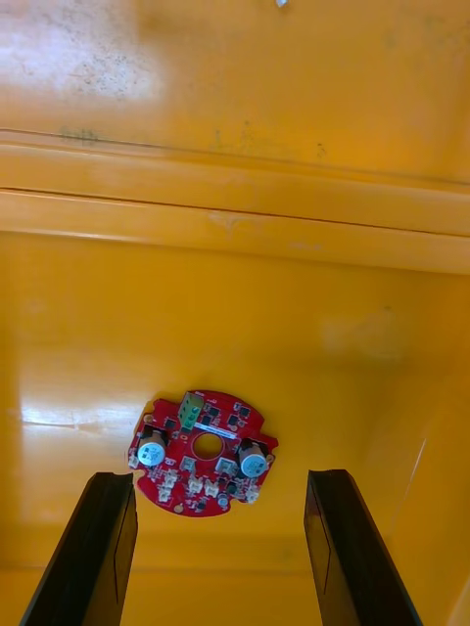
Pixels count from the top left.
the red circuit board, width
3.6 in.
